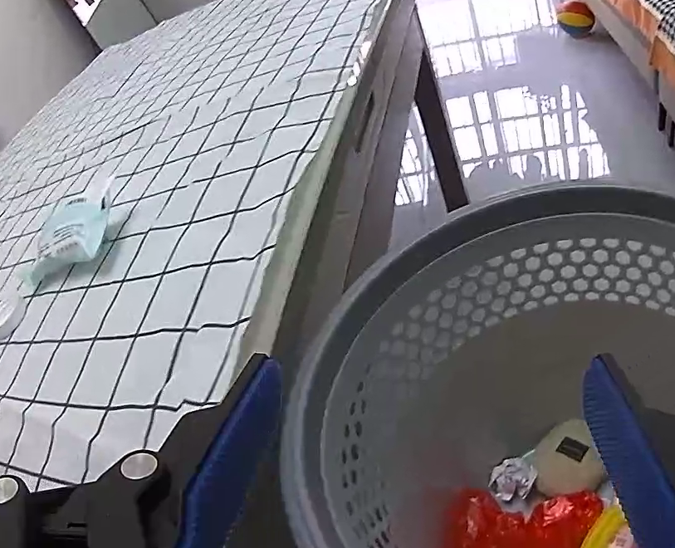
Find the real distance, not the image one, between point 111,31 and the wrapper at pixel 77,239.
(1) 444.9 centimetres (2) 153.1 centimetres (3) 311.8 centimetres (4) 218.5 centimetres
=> (4)
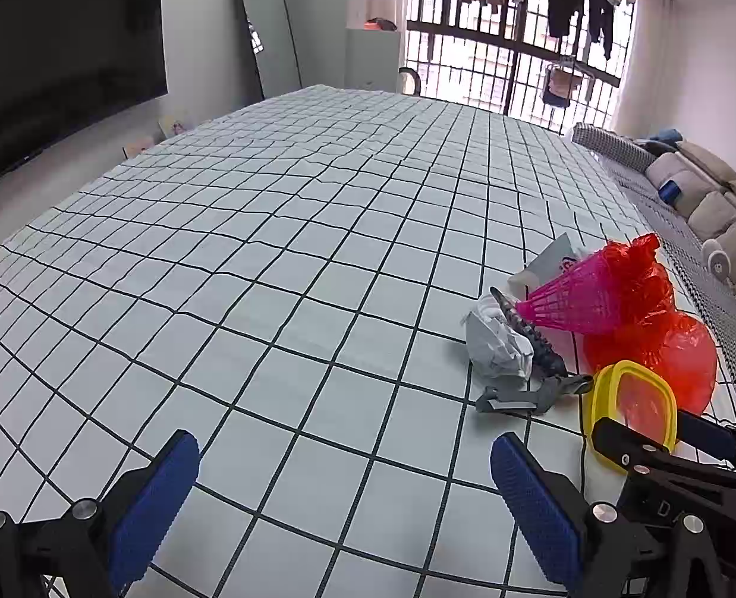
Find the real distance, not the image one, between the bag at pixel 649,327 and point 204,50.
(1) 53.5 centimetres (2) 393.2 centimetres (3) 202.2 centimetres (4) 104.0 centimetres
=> (3)
